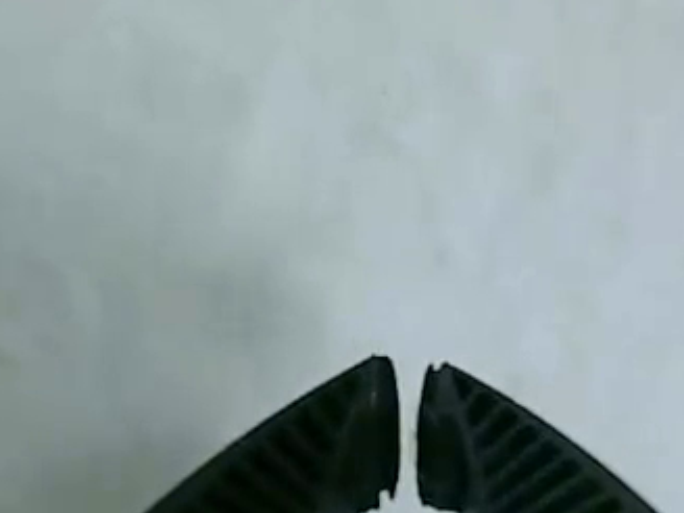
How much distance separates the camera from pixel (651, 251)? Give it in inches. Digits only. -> 8.1
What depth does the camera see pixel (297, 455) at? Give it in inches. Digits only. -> 4.5
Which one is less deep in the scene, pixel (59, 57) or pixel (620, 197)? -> pixel (59, 57)
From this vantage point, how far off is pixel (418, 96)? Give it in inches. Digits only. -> 7.6
